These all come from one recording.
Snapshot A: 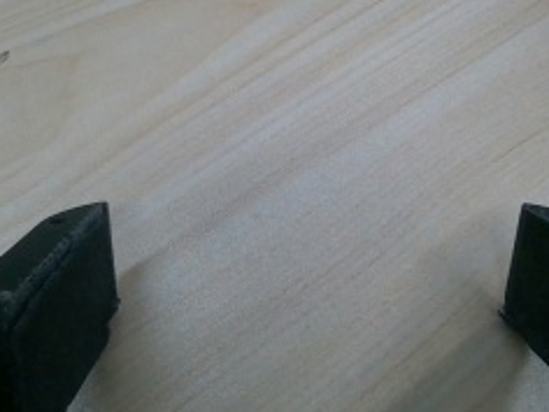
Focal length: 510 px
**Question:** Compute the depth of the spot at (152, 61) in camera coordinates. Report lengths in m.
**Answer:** 0.136

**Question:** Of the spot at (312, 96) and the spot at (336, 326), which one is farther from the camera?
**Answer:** spot at (312, 96)

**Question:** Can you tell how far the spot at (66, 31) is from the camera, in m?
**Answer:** 0.140

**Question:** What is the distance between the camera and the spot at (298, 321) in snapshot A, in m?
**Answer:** 0.104

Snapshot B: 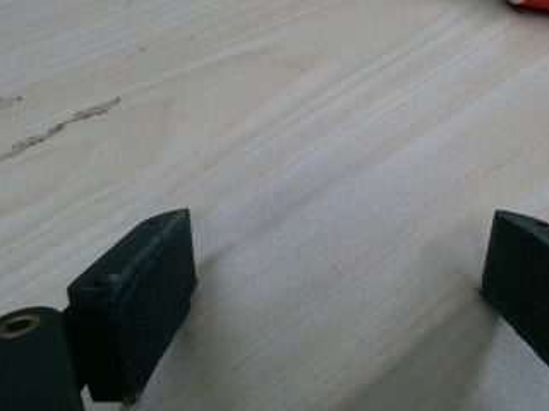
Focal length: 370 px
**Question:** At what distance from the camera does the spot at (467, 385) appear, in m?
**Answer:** 0.089

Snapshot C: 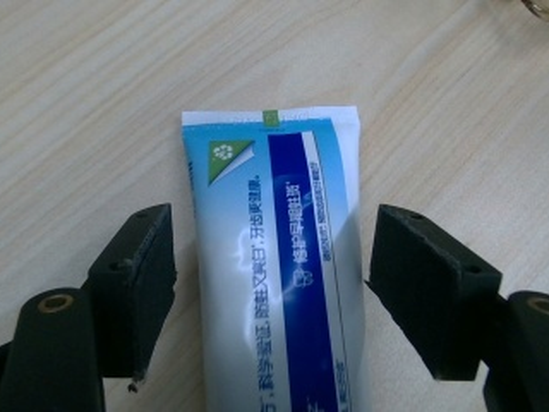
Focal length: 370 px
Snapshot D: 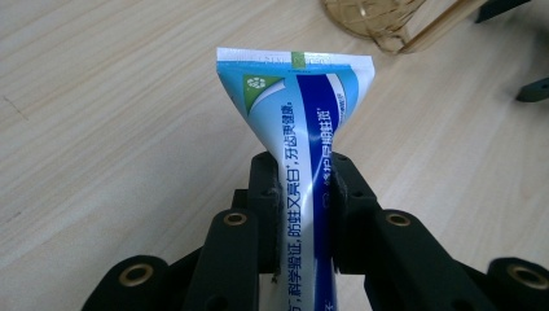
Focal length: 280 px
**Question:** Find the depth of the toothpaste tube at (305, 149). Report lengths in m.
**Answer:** 0.085

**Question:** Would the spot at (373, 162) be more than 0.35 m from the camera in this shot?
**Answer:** No

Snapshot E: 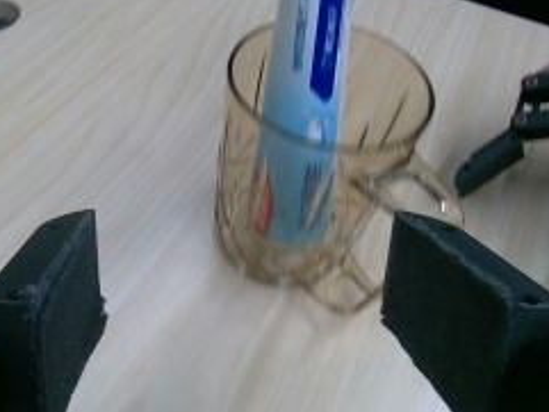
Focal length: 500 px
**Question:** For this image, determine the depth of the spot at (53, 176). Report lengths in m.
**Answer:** 0.263

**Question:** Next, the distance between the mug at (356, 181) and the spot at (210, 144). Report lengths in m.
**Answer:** 0.135

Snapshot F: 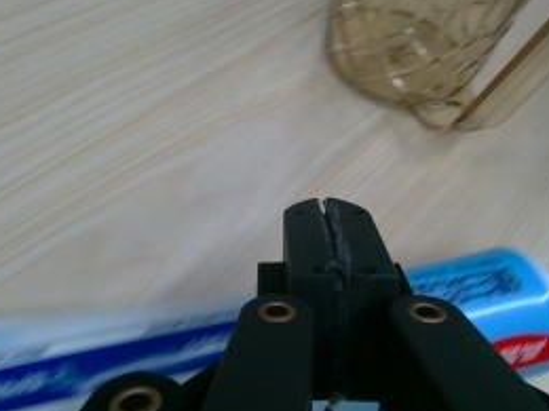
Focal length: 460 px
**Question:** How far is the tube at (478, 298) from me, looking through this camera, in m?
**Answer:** 0.130

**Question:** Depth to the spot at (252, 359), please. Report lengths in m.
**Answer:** 0.061

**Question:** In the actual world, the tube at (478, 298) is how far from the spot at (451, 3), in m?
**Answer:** 0.101

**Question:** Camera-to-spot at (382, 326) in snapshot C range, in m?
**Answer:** 0.121

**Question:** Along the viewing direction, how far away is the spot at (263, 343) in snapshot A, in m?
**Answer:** 0.102

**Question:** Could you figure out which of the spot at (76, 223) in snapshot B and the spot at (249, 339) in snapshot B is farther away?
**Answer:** spot at (76, 223) in snapshot B

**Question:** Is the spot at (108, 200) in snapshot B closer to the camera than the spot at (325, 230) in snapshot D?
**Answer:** No

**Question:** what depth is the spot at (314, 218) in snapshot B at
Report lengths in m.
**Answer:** 0.114

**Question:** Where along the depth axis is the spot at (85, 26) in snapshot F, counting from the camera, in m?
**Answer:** 0.203

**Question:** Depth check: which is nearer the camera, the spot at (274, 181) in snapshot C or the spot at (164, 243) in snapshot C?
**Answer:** spot at (164, 243) in snapshot C

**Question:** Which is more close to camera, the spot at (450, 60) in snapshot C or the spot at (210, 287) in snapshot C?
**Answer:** spot at (210, 287) in snapshot C

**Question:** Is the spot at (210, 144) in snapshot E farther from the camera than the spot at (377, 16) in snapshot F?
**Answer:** Yes

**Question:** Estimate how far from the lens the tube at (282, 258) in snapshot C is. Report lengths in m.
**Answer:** 0.104

